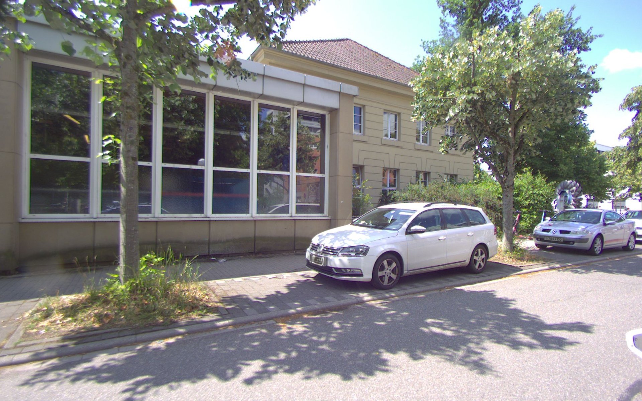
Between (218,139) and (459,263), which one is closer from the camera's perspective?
(459,263)

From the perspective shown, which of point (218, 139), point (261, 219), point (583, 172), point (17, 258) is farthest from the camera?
point (583, 172)

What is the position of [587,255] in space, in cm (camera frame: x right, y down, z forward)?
(790, 150, 983)

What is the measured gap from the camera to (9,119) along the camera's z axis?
5.99 metres

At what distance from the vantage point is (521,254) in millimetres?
9002

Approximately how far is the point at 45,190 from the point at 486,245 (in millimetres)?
9864

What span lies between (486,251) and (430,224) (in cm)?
199

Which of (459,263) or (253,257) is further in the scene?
(253,257)

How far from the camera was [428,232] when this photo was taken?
20.8 feet

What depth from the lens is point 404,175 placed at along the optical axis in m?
19.4

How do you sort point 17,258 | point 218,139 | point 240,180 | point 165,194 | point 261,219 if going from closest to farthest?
point 17,258, point 165,194, point 261,219, point 240,180, point 218,139

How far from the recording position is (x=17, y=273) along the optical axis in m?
6.22

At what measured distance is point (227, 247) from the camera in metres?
8.38

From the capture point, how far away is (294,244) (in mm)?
9382

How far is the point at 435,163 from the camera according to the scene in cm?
2077

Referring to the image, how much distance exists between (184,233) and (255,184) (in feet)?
7.09

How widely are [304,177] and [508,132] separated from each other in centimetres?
645

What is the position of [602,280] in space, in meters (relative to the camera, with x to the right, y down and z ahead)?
(5.79, 1.54, 6.83)

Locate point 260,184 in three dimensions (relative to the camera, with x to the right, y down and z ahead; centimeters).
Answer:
(-195, -54, 1017)

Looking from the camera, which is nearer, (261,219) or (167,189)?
(167,189)

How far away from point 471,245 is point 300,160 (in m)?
6.72

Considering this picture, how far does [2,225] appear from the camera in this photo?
5.94m

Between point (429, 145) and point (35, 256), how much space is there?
1902 centimetres
